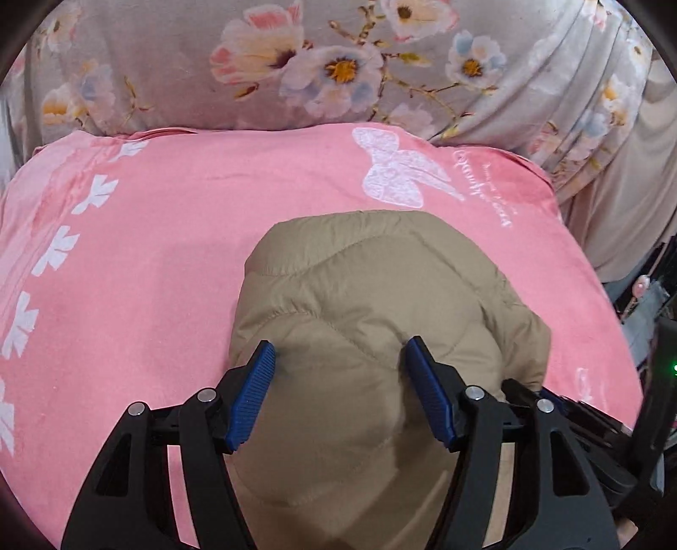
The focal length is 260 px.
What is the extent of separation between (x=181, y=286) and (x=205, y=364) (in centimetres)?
10.1

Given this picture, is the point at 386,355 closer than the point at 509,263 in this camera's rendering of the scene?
Yes

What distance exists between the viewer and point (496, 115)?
494mm

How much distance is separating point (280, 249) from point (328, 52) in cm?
47.2

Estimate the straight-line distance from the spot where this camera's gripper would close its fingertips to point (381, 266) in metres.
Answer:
0.048

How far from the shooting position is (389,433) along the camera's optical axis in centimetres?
9.8

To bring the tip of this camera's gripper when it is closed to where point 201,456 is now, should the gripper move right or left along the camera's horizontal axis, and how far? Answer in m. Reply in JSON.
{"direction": "left", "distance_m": 0.035}

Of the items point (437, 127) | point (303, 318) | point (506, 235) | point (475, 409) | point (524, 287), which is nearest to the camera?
point (475, 409)

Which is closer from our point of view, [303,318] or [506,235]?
[303,318]

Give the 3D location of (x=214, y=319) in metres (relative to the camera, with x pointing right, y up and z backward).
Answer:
(-0.125, -0.045, -0.242)

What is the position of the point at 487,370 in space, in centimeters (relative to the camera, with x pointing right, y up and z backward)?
(8.4, -5.4, -12.3)

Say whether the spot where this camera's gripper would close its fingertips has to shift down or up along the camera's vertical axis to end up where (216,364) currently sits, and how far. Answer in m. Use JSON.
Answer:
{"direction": "down", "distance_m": 0.048}

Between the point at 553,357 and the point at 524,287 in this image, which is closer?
the point at 553,357

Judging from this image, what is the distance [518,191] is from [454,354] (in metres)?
0.663

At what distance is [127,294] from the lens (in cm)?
23.6

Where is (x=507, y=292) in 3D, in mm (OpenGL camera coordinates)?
(131, -13, -170)

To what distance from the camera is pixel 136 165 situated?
15.10 inches

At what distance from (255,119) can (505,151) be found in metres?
0.665

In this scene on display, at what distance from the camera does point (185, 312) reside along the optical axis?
0.239m

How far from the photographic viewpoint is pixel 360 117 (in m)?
0.558

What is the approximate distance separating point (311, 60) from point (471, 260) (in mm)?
489

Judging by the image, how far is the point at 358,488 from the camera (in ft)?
0.292

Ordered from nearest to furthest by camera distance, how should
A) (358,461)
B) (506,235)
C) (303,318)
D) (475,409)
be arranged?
(475,409), (358,461), (303,318), (506,235)

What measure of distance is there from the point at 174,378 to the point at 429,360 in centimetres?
22.1

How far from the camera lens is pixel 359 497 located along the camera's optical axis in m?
0.086

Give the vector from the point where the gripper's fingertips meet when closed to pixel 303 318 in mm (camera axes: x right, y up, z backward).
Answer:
(-18, 12, -3)

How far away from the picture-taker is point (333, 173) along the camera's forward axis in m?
0.427
